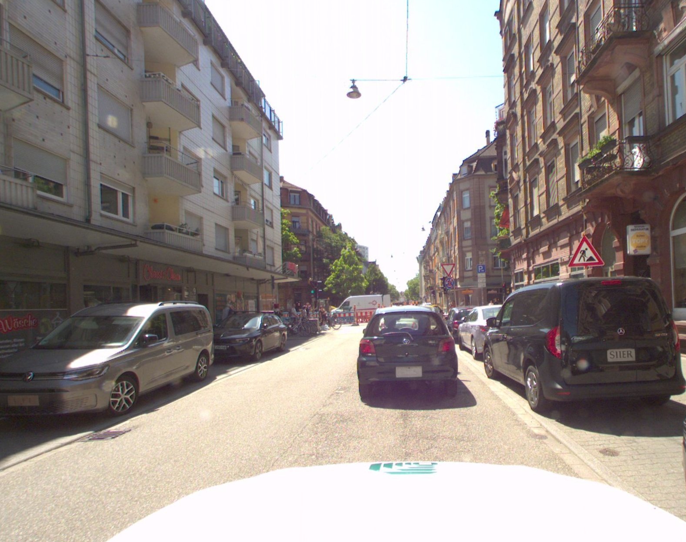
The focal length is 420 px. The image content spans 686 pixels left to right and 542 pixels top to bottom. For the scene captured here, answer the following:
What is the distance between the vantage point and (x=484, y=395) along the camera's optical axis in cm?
652

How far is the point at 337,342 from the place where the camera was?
19599 millimetres

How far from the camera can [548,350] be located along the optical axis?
5263 mm

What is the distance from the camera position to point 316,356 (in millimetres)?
13983

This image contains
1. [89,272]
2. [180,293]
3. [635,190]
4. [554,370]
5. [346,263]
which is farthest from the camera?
[346,263]

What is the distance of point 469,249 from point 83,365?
44.3 metres

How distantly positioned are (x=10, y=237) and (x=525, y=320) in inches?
488

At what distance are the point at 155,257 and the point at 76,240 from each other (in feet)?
13.2

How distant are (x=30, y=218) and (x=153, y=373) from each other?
15.7ft

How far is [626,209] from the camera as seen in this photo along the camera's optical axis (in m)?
11.3

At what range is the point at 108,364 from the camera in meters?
7.16

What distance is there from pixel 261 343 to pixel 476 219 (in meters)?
38.0

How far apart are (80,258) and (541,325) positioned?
534 inches

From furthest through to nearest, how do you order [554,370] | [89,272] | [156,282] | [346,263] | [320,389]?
[346,263] > [156,282] > [89,272] > [320,389] > [554,370]

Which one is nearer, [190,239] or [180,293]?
[190,239]

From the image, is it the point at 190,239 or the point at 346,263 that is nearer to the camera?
the point at 190,239

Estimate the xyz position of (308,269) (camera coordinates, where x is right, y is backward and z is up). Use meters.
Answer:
(-4.54, -61.67, 0.04)

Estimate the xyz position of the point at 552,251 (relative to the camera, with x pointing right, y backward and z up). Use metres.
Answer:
(9.31, -17.69, 0.86)

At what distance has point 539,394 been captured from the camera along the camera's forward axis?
5.54m

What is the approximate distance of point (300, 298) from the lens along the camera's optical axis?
75.9 m

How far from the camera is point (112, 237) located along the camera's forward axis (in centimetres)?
1265

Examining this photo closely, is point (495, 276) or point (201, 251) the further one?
point (495, 276)

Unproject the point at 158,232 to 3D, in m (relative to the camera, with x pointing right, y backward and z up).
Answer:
(-7.59, -19.10, 1.51)
